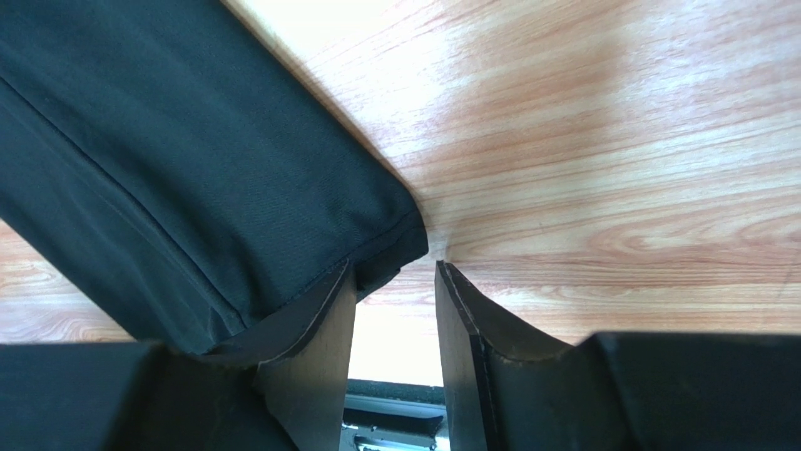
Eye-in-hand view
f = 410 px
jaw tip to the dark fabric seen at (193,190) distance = 9.9 centimetres.
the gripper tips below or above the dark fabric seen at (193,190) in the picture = Below.
